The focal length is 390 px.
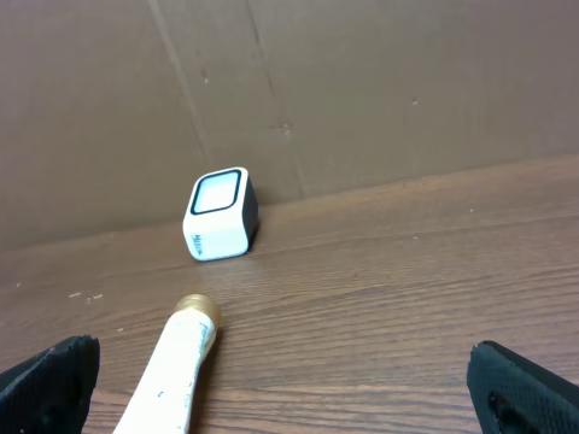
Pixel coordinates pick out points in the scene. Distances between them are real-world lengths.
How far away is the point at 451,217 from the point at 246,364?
30.2 cm

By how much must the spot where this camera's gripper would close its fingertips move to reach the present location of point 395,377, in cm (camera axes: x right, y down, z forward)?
(8.3, 9.0, 20.7)

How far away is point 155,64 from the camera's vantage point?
0.623 m

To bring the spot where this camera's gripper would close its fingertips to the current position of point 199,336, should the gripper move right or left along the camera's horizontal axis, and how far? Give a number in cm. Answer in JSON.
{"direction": "left", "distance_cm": 7.9}

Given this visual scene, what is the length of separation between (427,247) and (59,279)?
23.07 inches

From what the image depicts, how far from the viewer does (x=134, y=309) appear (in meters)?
0.497

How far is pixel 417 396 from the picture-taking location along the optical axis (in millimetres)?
282

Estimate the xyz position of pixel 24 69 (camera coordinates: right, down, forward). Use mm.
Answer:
(-470, -262, 679)

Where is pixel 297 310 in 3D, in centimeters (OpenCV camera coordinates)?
(0.8, 9.7, 40.6)

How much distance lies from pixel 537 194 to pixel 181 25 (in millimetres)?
544

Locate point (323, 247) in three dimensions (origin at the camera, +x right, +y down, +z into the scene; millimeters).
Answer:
(44, 39, 504)

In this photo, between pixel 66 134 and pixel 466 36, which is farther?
pixel 66 134

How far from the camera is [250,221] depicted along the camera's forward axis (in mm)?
573

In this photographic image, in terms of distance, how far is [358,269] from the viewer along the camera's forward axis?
1.449 feet

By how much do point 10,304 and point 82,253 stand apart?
0.145m

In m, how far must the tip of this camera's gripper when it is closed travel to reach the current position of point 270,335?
0.300

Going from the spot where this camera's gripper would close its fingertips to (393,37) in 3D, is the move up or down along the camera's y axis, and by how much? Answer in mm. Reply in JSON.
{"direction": "up", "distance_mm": 280}

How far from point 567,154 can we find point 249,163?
1.557 ft

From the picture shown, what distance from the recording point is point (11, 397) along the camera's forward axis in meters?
0.067

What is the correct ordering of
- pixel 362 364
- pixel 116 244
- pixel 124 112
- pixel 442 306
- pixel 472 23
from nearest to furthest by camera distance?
1. pixel 362 364
2. pixel 442 306
3. pixel 472 23
4. pixel 124 112
5. pixel 116 244

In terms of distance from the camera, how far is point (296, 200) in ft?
2.235

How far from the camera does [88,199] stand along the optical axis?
79.2 cm

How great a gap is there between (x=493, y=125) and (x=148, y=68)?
53.8cm

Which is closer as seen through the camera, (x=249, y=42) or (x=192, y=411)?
(x=192, y=411)

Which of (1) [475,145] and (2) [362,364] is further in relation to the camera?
(1) [475,145]

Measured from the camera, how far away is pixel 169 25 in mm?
589

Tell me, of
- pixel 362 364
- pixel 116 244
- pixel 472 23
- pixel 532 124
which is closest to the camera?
pixel 362 364
